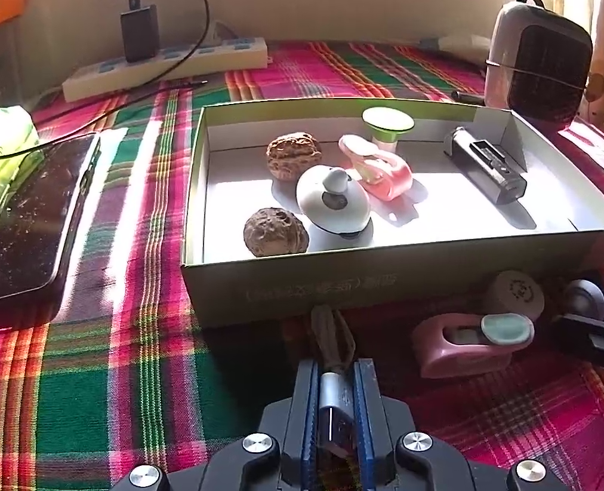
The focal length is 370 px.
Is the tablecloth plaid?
Yes, it's plaid.
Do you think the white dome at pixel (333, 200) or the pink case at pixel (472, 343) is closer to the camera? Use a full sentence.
Looking at the white dome at pixel (333, 200) and the pink case at pixel (472, 343), what sits nearer the lens is the pink case.
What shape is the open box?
The open box is rectangular.
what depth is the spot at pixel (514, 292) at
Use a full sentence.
The spot at pixel (514, 292) appears at a camera distance of 141 millimetres.
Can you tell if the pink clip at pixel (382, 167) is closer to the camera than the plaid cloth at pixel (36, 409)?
no
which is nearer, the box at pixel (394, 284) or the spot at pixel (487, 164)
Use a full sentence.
In the depth comparison of the box at pixel (394, 284) and the spot at pixel (487, 164), the closer one is the box.
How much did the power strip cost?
I can't tell its price from the photo.
